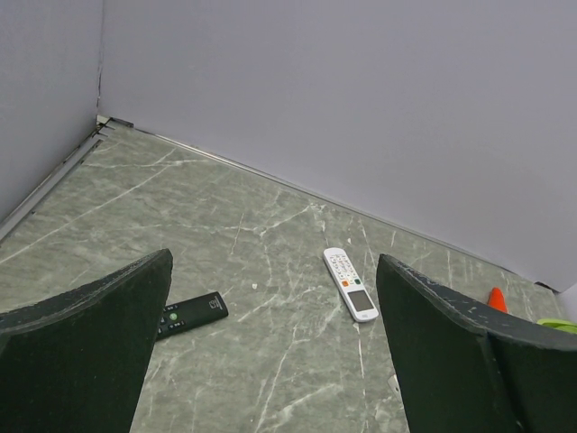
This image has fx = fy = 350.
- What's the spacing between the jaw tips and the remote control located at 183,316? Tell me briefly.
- The separation between the fingertips and the remote control located at 183,316 measures 342 mm.
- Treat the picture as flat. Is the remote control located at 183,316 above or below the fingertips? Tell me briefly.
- In the picture, the remote control located at 183,316 is below the fingertips.
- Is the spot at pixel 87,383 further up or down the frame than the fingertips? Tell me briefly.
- The spot at pixel 87,383 is further down in the frame.
